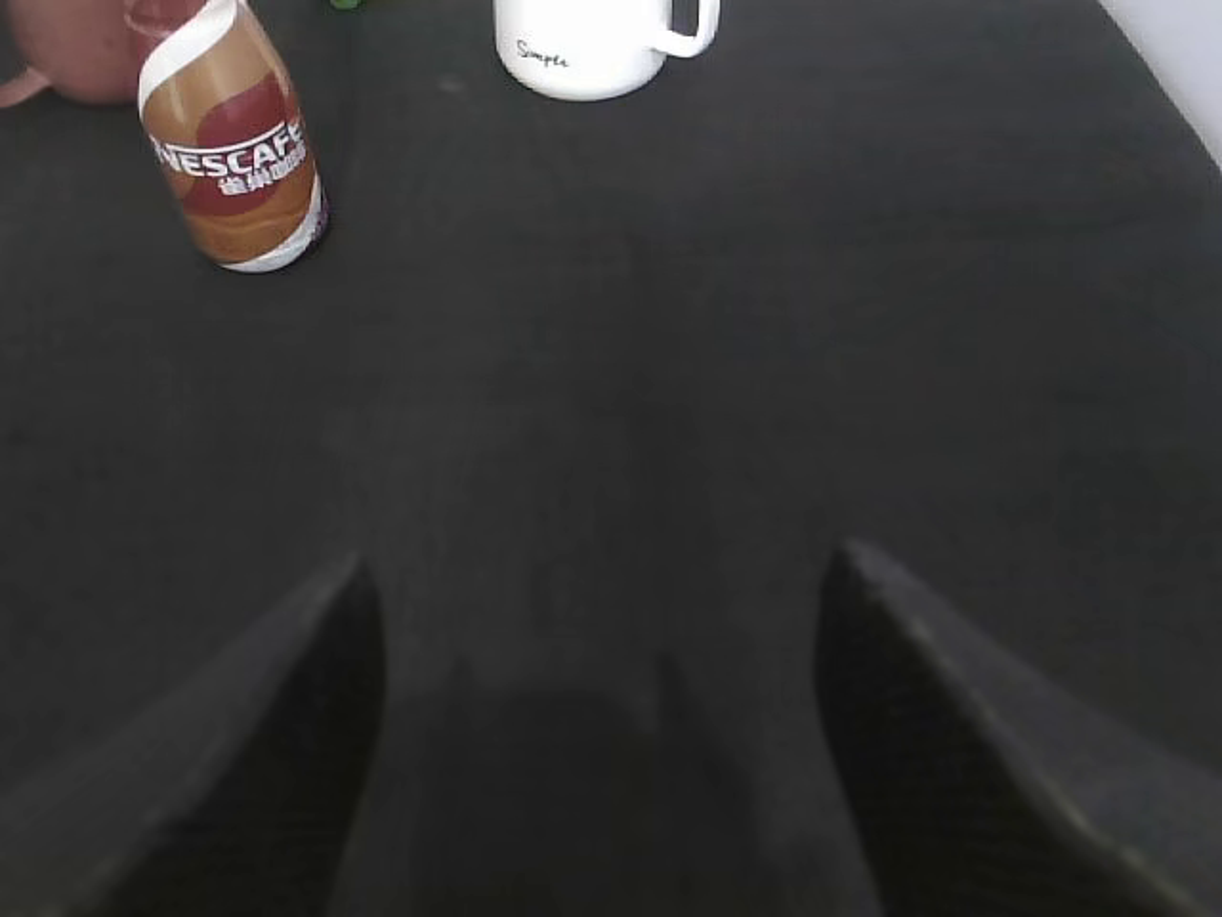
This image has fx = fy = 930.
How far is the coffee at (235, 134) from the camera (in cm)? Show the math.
Physical span ≈ 4.8 cm
Edges: (162, 168), (298, 106)
Span in the image = √((298 - 162)² + (168 - 106)²) = 149 px
Distance = focal length · physical span / span in the image = 930 · 4.8 / 149 = 30.0 cm
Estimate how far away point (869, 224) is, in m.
0.365
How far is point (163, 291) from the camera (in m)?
0.351
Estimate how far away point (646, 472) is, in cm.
30.1
